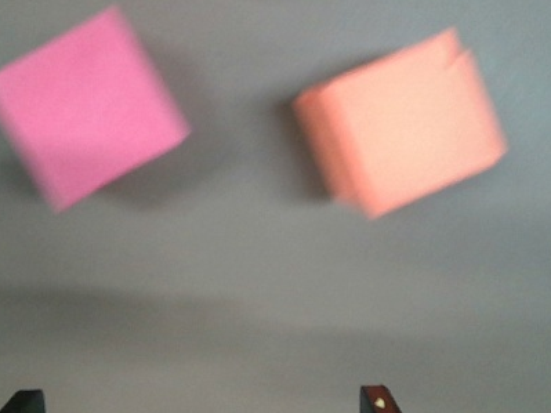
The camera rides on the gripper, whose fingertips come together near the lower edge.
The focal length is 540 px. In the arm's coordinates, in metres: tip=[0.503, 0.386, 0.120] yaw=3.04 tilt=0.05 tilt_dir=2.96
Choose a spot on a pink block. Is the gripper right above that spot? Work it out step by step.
Pink block: at (84, 107)
Where the gripper would land: (205, 283)
Error right in the picture ≈ -0.046 m
Error up in the picture ≈ 0.091 m
Picture right, in the arm's axes = (cos(yaw), sin(yaw)) = (cos(3.04), sin(3.04)) = (-0.995, 0.101)
Picture up, in the arm's axes = (-sin(yaw), cos(yaw)) = (-0.101, -0.995)
Move = error right × picture right + error up × picture up = -0.046 × (-0.995, 0.101) + 0.091 × (-0.101, -0.995) = (0.037, -0.095) m
Target = tip + move = (0.503, 0.386) + (0.037, -0.095) = (0.540, 0.291) m
Length of the move = √(0.037² + (-0.095)²) = 0.102 m
Lined up (within 0.02 m)? 0.102 ≥ 0.02, so no
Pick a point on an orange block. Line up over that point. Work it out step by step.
Orange block: at (399, 127)
Where the gripper would land: (205, 283)
Error right in the picture ≈ 0.085 m
Error up in the picture ≈ 0.081 m
Picture right, in the arm's axes = (cos(yaw), sin(yaw)) = (cos(3.04), sin(3.04)) = (-0.995, 0.101)
Picture up, in the arm's axes = (-sin(yaw), cos(yaw)) = (-0.101, -0.995)
Move = error right × picture right + error up × picture up = 0.085 × (-0.995, 0.101) + 0.081 × (-0.101, -0.995) = (-0.093, -0.072) m
Target = tip + move = (0.503, 0.386) + (-0.093, -0.072) = (0.410, 0.314) m
Length of the move = √((-0.093)² + (-0.072)²) = 0.118 m
Lined up before moving (within 0.02 m)? 0.118 ≥ 0.02, so no
